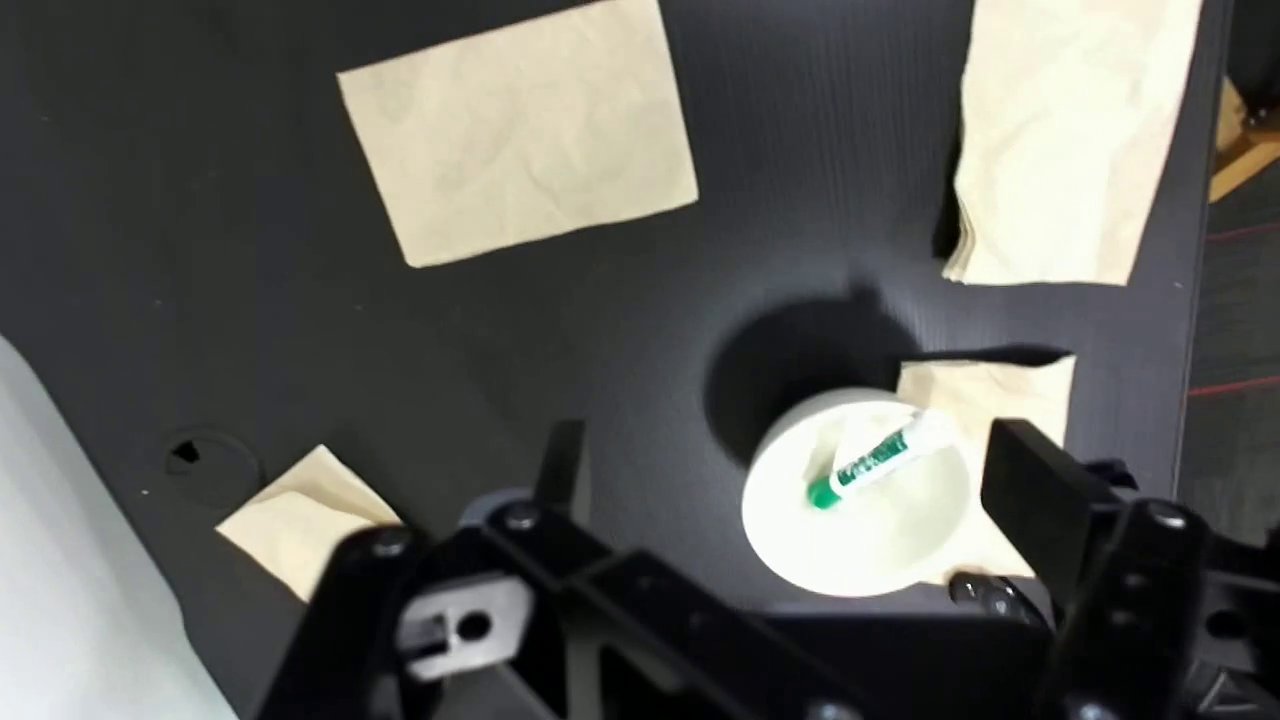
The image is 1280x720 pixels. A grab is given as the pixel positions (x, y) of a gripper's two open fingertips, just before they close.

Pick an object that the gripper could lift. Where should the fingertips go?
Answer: [[906, 246], [1025, 236]]

